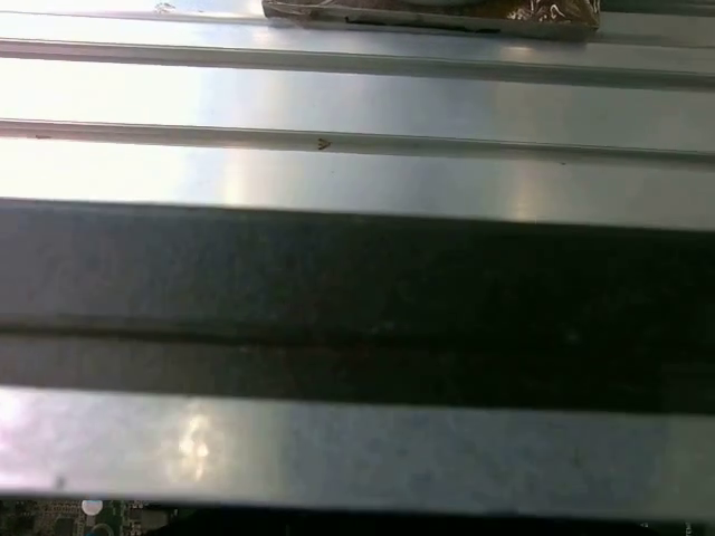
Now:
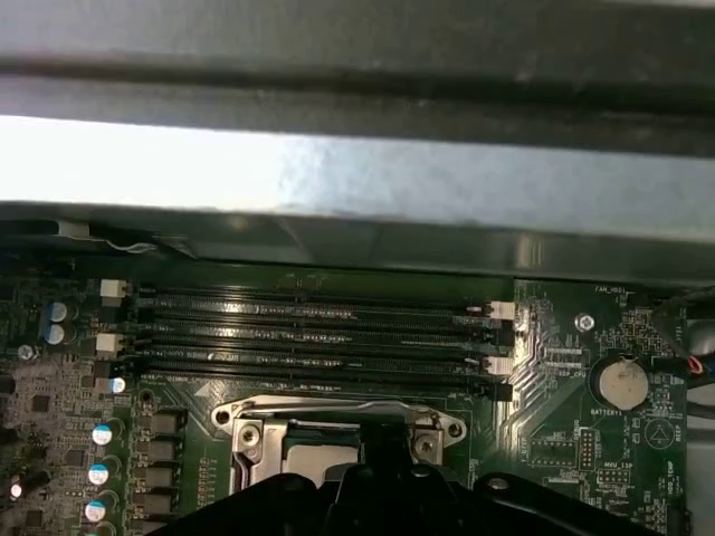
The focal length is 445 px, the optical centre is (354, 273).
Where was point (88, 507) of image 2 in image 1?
out of view
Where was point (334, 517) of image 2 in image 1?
out of view
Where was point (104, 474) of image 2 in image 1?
out of view
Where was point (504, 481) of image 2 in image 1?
on the gripper
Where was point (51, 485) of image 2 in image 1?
out of view
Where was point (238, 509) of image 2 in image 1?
on the gripper
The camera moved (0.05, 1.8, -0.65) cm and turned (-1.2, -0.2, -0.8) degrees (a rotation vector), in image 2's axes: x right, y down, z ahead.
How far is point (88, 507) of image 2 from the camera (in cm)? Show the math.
Same point in image 1: out of view, so can't triangulate
Depth ≈ 16.7 cm
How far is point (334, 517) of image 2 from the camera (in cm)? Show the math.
Same point in image 1: out of view, so can't triangulate
Depth ≈ 8.7 cm
